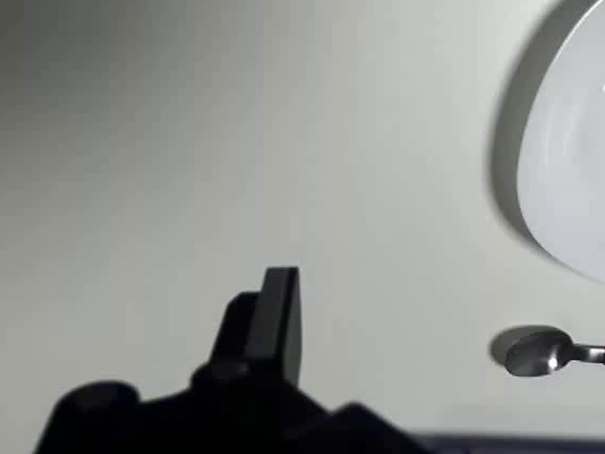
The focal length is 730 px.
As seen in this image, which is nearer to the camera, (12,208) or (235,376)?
(235,376)

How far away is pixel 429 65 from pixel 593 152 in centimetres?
12.9

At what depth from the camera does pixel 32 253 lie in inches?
21.90

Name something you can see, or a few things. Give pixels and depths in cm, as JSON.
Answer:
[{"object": "spoon", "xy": [541, 353], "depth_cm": 52.8}]

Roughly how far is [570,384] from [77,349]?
0.382 metres

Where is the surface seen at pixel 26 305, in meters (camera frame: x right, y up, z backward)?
(-0.207, -0.059, -0.572)

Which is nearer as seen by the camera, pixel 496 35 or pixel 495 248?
pixel 496 35

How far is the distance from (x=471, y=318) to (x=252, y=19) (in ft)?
0.881

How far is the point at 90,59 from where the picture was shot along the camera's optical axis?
504 millimetres

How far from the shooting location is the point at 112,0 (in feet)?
1.605

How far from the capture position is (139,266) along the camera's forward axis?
55.3 cm

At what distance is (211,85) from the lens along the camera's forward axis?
0.503 m

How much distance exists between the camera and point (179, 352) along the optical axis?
57.6cm

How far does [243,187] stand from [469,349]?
211 millimetres

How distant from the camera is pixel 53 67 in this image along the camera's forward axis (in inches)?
20.00

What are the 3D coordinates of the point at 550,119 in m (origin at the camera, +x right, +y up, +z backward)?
(0.166, 0.072, -0.476)

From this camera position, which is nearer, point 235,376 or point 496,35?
point 235,376

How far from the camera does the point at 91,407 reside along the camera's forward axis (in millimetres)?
113
